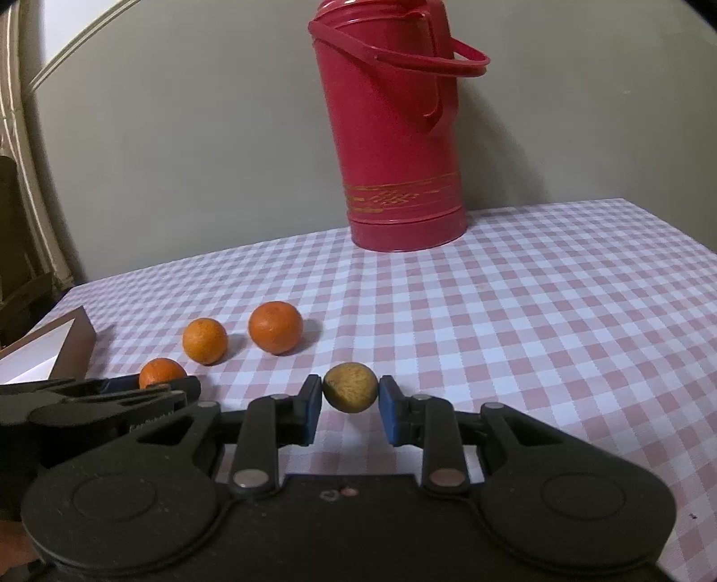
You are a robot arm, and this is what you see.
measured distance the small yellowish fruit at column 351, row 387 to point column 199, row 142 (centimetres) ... 51.3
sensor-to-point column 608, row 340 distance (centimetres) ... 18.5
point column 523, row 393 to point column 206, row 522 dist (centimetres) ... 18.1
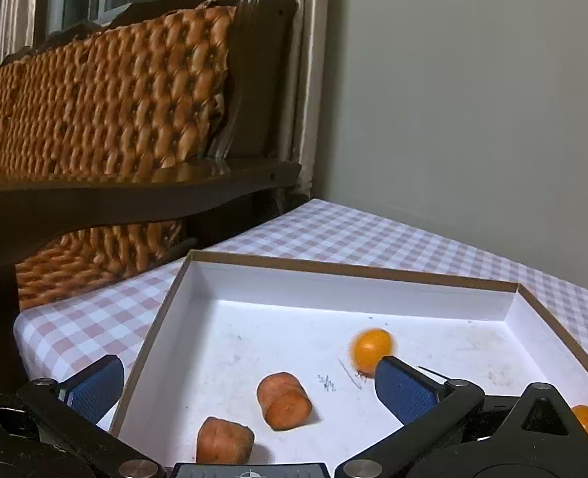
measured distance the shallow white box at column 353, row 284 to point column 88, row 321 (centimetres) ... 22.8
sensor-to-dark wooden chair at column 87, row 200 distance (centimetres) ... 32.2
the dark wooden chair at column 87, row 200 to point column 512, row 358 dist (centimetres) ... 42.2
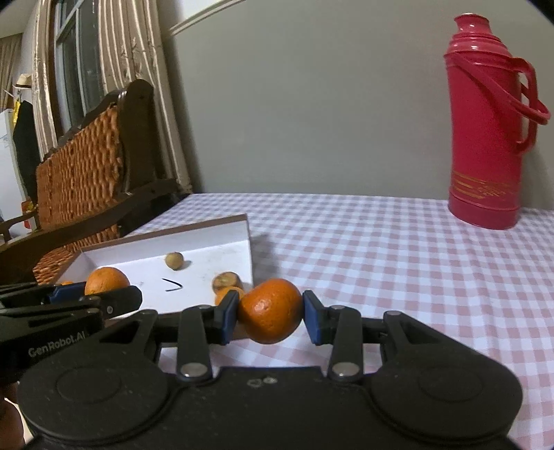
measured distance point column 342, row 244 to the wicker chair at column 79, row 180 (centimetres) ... 99.3
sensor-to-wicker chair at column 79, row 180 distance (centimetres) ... 80.3
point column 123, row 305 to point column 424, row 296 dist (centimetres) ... 28.0
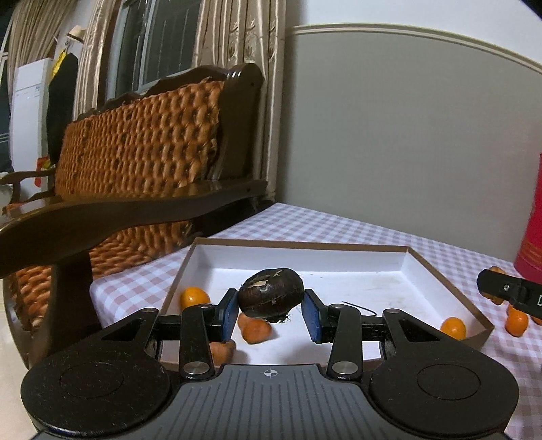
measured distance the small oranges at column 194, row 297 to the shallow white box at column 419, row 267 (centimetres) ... 31.3
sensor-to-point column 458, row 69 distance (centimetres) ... 40.0
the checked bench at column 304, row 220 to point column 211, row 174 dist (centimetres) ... 25.5
